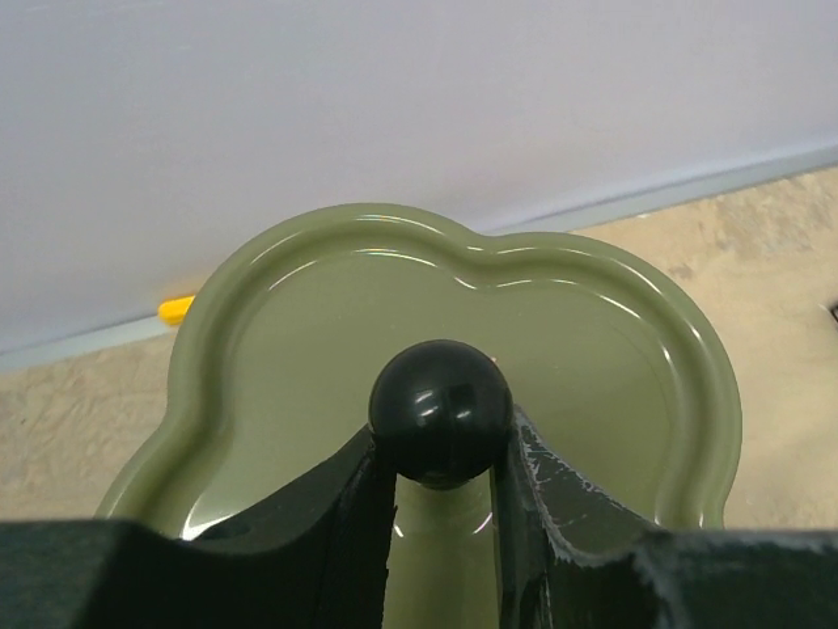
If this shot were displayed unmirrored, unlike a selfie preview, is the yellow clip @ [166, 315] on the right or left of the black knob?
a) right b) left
b) left
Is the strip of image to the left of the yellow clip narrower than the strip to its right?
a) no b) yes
b) yes
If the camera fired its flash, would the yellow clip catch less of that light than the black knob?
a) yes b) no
a) yes
